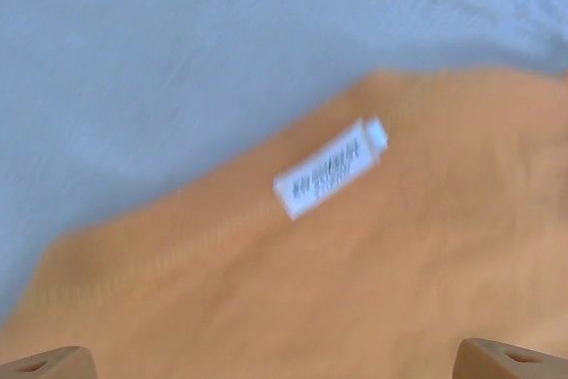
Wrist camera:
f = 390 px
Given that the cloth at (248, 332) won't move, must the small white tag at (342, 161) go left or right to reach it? left
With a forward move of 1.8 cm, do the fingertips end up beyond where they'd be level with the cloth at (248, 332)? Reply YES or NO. NO
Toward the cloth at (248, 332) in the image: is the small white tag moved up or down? down
